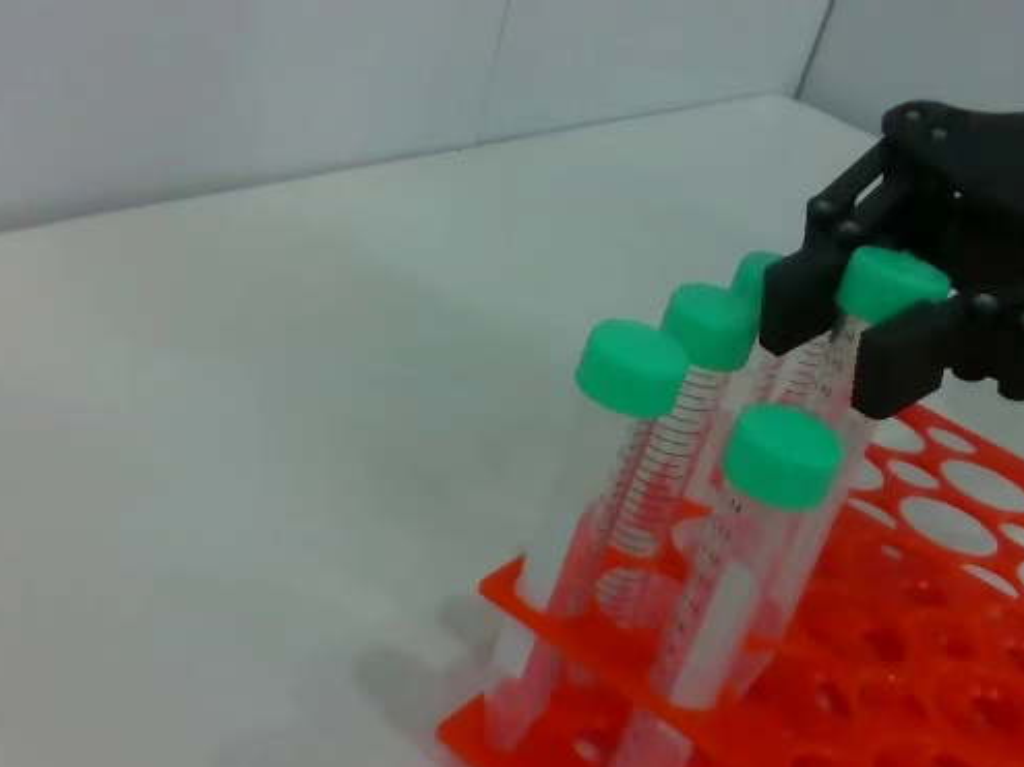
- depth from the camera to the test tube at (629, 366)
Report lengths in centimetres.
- 24.8 cm.
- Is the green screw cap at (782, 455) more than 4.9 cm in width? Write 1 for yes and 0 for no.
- 0
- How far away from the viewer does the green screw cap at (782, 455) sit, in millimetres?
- 234 mm.
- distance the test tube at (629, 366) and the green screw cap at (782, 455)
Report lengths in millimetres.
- 36 mm.
